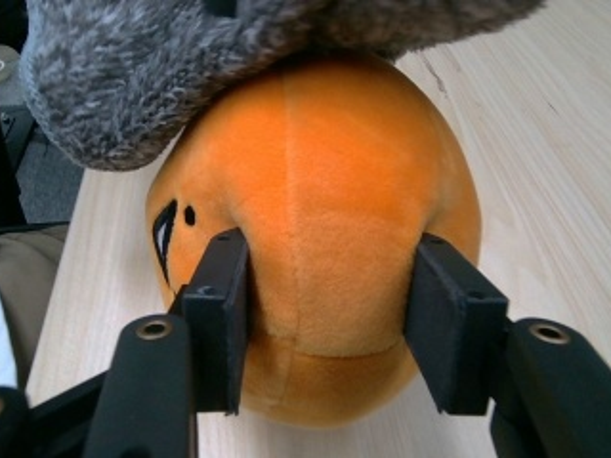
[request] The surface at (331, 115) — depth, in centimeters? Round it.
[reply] About 9 cm.
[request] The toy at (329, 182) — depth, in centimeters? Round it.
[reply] About 9 cm.
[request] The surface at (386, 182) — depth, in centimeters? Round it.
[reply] About 9 cm.
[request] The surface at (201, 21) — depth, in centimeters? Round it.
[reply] About 10 cm.
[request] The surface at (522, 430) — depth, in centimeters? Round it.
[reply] About 7 cm.
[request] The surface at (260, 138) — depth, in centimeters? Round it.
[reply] About 9 cm.
